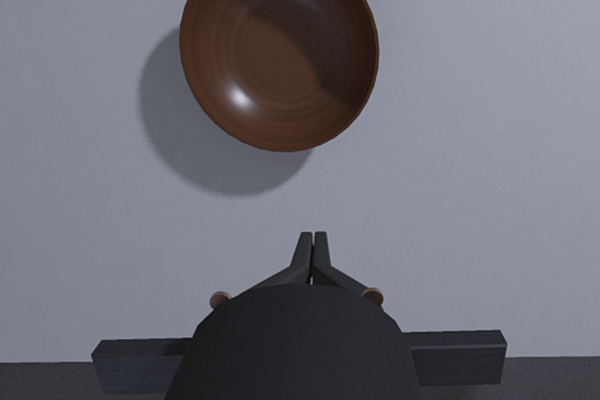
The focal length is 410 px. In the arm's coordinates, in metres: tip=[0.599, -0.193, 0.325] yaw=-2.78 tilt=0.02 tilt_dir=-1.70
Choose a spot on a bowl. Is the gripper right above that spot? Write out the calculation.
Bowl: at (280, 67)
Going straight down, the gripper lands at: (324, 115)
Offset right in the image: about -0.041 m
Offset up in the image: about 0.043 m
Image right, in the arm's axes = (cos(yaw), sin(yaw)) = (cos(-2.78), sin(-2.78)) = (-0.935, -0.354)
Image up, in the arm's axes = (-sin(yaw), cos(yaw)) = (0.354, -0.935)
Move = offset right * image right + offset up * image up = -0.041 * (-0.935, -0.354) + 0.043 * (0.354, -0.935) = (0.054, -0.026) m
Goal = tip + move = (0.599, -0.193) + (0.054, -0.026) = (0.653, -0.219) m
Distance to move = sqrt(0.054^2 + (-0.026)^2) = 0.060 m
Lined up (within 0.02 m)? 0.060 >= 0.02, so no
